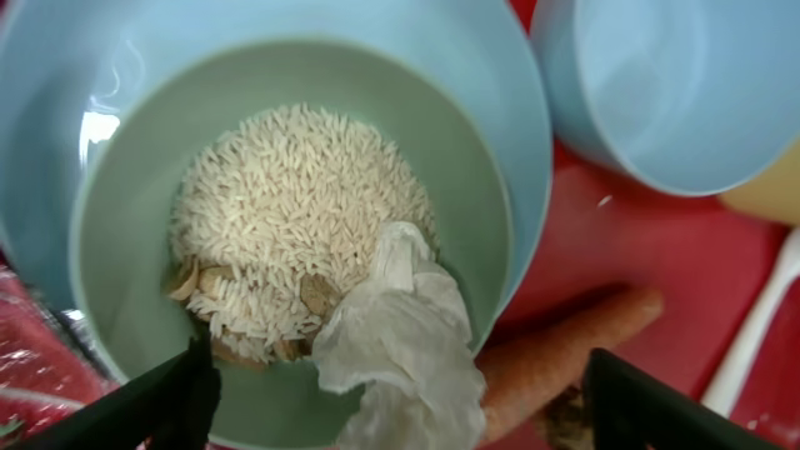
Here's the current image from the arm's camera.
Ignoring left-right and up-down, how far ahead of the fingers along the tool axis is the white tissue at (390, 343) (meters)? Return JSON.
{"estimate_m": 0.016}
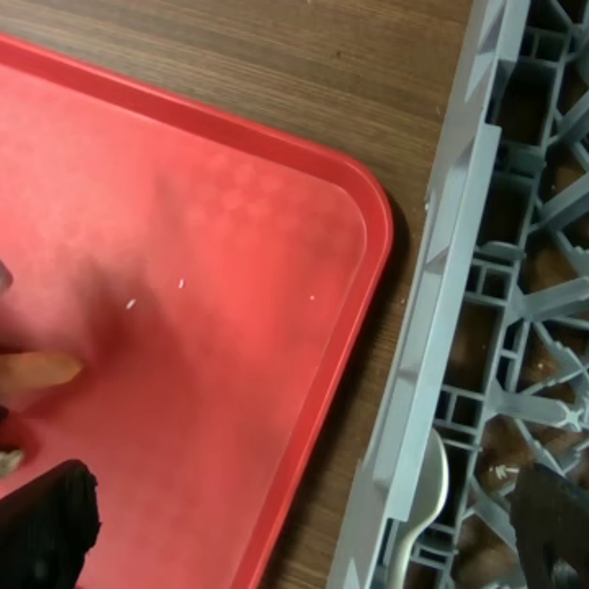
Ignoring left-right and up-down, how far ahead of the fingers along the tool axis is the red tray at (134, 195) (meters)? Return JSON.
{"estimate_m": 0.250}
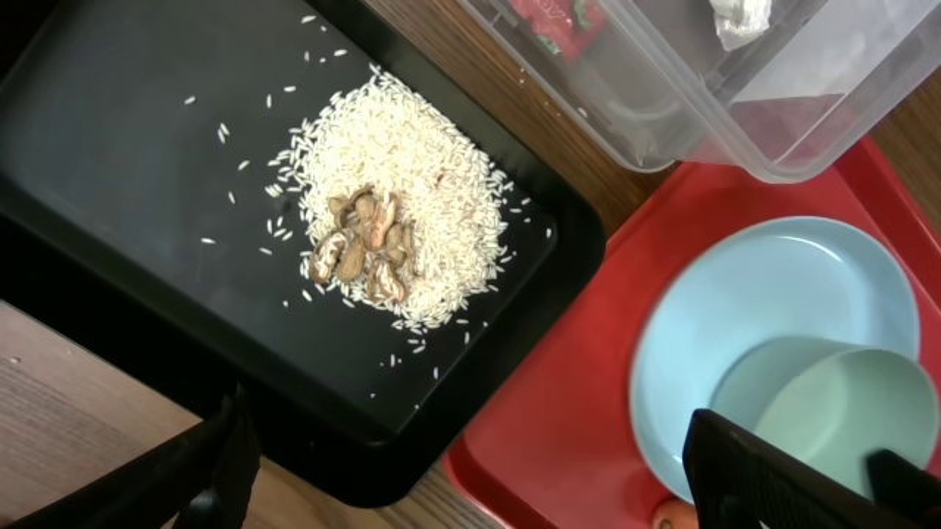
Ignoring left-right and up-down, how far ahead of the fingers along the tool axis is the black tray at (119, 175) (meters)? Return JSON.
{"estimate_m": 0.147}
